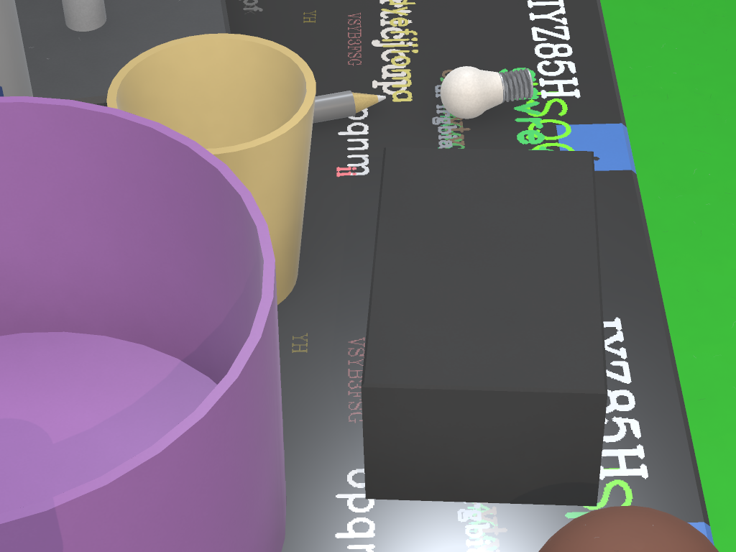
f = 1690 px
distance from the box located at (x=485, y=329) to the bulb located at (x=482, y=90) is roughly 17.0 centimeters
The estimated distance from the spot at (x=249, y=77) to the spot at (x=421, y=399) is 14.3 centimeters.
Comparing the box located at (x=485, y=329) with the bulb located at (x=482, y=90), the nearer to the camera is the box.
